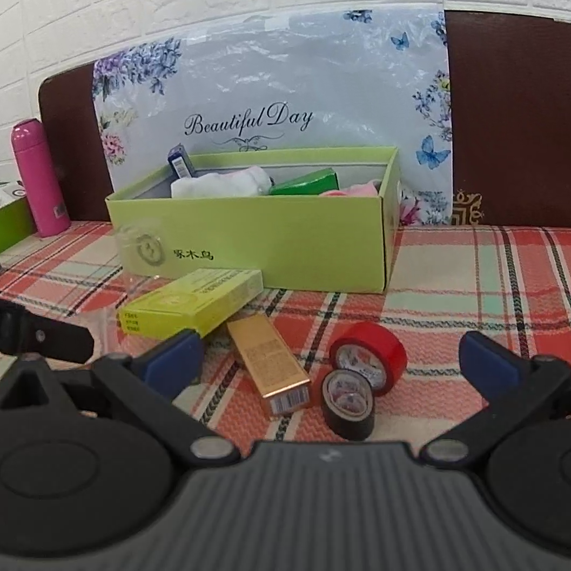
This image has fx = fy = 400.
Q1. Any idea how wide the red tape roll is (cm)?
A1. 4.5cm.

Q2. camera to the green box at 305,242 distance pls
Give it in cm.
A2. 33.2cm.

